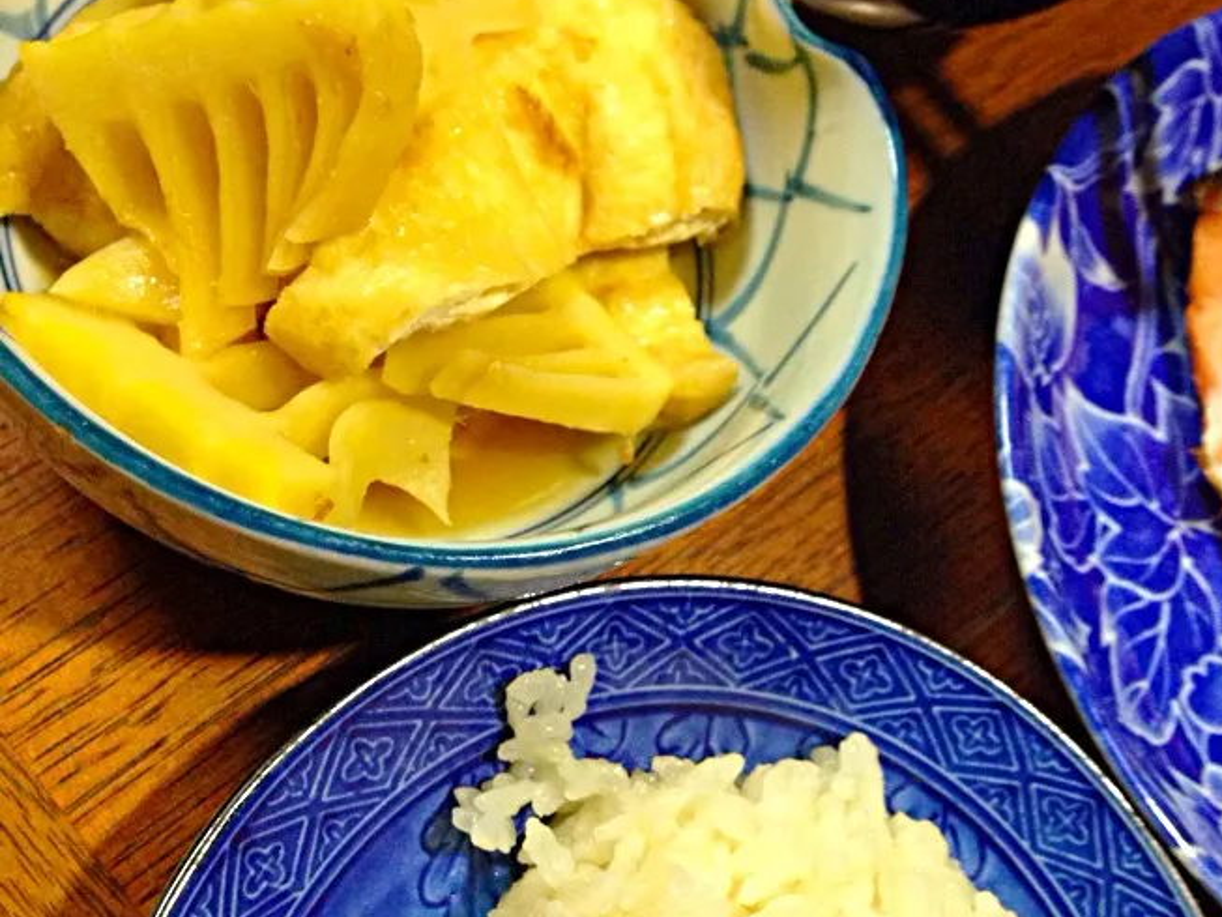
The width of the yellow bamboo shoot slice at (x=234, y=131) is 4 cm.
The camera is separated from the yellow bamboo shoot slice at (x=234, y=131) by 29 cm.
